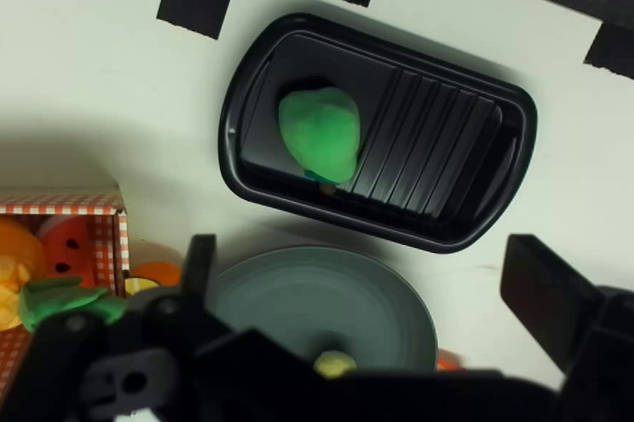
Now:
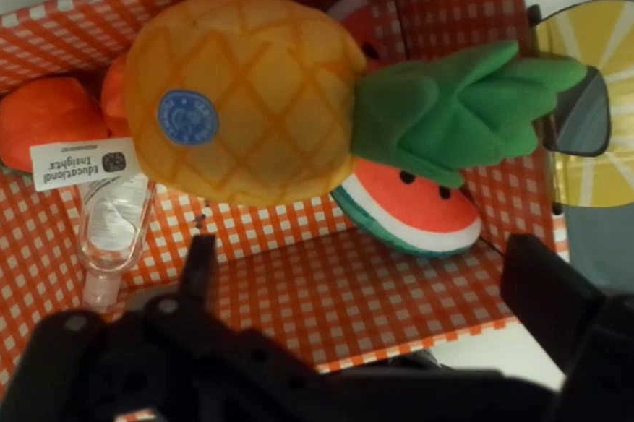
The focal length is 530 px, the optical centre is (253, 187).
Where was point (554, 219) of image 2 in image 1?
hidden
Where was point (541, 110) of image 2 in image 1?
hidden
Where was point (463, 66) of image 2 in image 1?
[65, 300]
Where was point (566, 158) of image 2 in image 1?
hidden
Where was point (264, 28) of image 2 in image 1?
out of view
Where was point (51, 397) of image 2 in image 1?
on the gripper
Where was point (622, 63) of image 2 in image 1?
hidden
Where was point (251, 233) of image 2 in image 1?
hidden
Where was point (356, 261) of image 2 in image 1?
hidden
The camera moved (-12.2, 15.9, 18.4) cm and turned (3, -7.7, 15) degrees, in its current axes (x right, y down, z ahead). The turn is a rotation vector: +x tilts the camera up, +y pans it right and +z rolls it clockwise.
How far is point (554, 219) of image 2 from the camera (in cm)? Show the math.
Match in image 1: hidden, so can't triangulate
Depth by eye ≈ 21.8 cm
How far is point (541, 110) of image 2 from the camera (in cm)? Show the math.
Match in image 1: hidden, so can't triangulate
Depth by eye ≈ 18.0 cm
